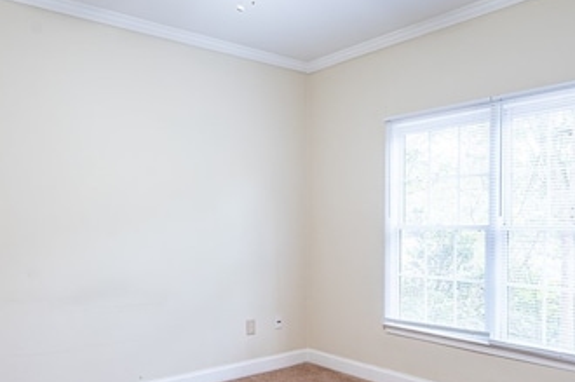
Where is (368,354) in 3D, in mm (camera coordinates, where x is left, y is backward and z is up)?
(-641, -4146, -1303)

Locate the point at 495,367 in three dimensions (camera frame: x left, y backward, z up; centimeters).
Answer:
(-132, -334, -112)

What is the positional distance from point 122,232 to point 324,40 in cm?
212

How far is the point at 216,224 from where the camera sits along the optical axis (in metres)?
4.18

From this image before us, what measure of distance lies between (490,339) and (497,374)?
0.22 m

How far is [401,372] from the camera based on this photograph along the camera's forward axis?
3.89 metres

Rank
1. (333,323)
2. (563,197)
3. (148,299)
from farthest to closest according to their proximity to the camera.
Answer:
(333,323) > (148,299) > (563,197)

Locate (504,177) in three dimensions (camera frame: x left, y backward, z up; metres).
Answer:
(-1.36, -3.38, 0.08)

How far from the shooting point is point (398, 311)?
4003mm

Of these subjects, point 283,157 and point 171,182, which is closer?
point 171,182

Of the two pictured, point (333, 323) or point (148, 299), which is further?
point (333, 323)

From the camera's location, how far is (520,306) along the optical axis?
3270 millimetres

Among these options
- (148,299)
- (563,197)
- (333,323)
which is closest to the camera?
(563,197)

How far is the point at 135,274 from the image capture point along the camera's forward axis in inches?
145

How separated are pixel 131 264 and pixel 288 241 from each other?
1457 millimetres

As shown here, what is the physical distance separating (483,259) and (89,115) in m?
2.77

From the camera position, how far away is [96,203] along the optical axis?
3554 millimetres

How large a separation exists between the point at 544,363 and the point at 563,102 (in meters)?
1.53

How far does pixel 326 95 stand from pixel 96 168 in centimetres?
207

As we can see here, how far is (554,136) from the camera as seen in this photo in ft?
10.4

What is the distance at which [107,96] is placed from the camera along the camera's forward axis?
3.65 meters

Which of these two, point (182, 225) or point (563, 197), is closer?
point (563, 197)

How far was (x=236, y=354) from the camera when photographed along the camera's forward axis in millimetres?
4201
